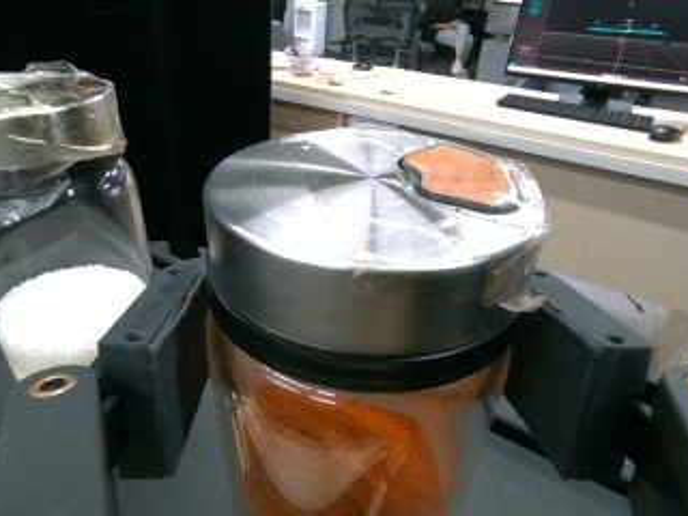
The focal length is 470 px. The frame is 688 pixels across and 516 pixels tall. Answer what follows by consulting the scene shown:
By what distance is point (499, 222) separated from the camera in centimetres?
7.3

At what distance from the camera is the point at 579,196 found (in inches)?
54.68

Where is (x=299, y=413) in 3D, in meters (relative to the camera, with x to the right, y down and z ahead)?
(-0.007, 0.025, 0.075)

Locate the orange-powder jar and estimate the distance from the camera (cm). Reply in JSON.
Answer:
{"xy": [370, 246], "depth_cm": 6.6}

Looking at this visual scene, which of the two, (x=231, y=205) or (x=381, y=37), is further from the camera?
(x=381, y=37)

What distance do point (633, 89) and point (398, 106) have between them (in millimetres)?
786

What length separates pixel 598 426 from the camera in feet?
0.25

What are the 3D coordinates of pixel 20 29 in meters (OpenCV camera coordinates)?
(-0.757, -0.537, 1.031)

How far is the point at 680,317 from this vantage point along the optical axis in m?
1.50

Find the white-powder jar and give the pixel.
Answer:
(41, 226)

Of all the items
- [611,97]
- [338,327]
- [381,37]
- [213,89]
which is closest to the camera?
[338,327]

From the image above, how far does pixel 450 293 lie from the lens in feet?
0.21

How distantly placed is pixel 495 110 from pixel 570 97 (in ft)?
1.23

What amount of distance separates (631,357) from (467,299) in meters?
0.03

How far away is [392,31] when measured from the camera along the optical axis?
3290 millimetres

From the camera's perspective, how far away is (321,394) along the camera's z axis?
7.2 centimetres

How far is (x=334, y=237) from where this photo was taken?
67 mm

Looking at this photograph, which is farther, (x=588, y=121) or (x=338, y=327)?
(x=588, y=121)

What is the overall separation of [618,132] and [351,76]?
0.93m
